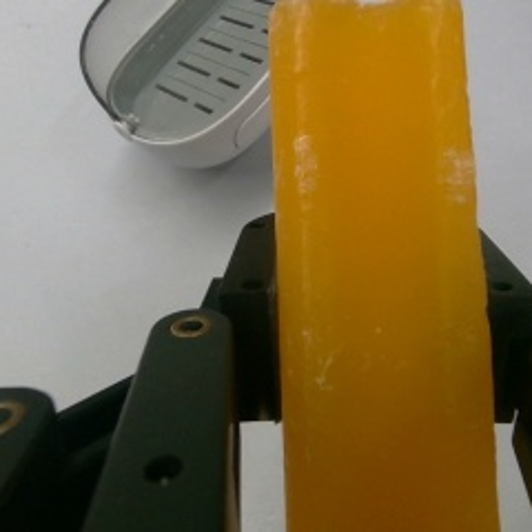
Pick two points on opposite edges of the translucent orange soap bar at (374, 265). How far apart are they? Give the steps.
Actual size ~ 3.3 cm
Edge pixels: (279, 270), (482, 261)
Size in the image = sqrt((482 - 279)**2 + (270 - 261)**2) = 203 px
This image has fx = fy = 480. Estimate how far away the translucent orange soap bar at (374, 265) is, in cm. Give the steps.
Depth = focal length * actual size / size in the image = 480 * 3.3 / 203 = 7.8 cm
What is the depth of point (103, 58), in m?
0.215
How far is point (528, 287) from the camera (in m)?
0.083
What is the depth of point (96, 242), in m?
0.246
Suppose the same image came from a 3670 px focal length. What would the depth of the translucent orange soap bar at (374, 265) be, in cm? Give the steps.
Depth = focal length * actual size / size in the image = 3670 * 3.3 / 203 = 59.7 cm
